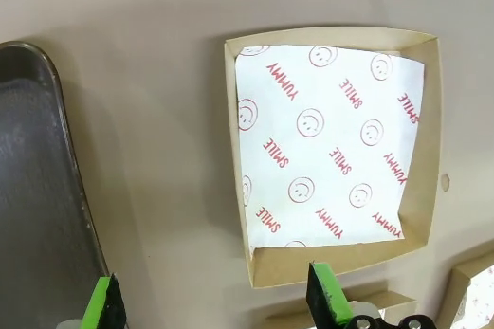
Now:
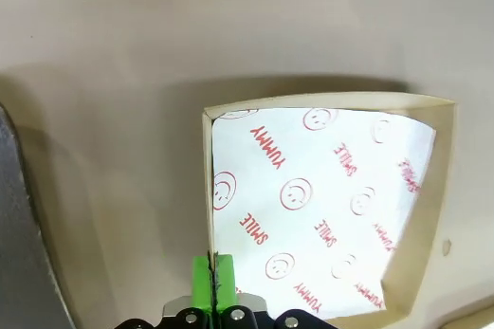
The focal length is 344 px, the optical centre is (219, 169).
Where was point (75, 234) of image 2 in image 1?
[106, 179]
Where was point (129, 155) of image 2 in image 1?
[156, 99]
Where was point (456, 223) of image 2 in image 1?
[453, 158]
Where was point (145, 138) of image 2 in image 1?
[170, 82]
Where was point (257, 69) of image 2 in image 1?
[263, 19]
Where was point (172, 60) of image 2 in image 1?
[190, 14]
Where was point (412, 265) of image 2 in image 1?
[417, 192]
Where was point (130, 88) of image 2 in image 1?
[155, 40]
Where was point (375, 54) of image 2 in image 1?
[361, 4]
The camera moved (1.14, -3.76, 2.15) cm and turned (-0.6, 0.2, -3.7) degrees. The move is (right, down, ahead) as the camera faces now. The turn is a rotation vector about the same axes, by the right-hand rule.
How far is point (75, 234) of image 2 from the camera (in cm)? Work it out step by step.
In image 1: (106, 179)
Lens distortion: too large to triangulate
Depth by eye: about 18.2 cm
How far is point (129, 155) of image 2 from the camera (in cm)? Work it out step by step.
In image 1: (156, 99)
Lens distortion: small
With the camera's turn undone = (156, 99) rotated by (0.6, -0.2, 3.7) degrees = (159, 91)
Disparity in y = 91 - 155 = -64 px
Pixels from centre = 91 - 169 = -78 px
Depth = (focal length * move down - pixels from centre * move ahead) / disparity = (344 * (-3.76) - (-78) * 2.15) / (-64) = (-1293.44 - (-167.7)) / (-64) = -1125.74 / (-64) = 17.6 cm
